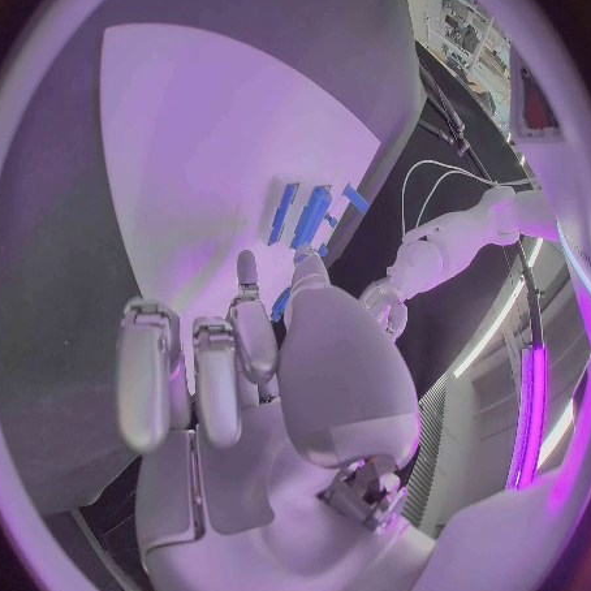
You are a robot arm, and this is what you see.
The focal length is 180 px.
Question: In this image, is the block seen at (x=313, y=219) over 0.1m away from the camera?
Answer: Yep

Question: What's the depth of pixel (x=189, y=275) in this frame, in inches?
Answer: About 5in

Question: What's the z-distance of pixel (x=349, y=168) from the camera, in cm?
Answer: About 23cm

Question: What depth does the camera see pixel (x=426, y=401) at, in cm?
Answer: About 127cm

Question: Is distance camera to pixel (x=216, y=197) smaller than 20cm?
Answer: Yep

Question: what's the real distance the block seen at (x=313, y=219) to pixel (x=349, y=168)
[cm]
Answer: About 13cm

